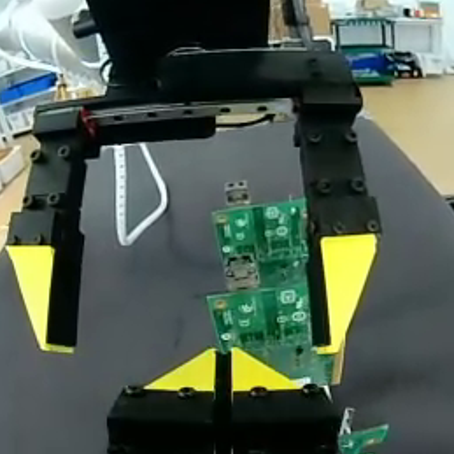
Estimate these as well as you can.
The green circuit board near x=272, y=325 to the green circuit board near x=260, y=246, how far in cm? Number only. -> 7.5
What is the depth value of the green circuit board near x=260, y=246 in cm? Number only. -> 25.1
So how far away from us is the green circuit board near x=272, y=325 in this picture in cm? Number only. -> 18.6
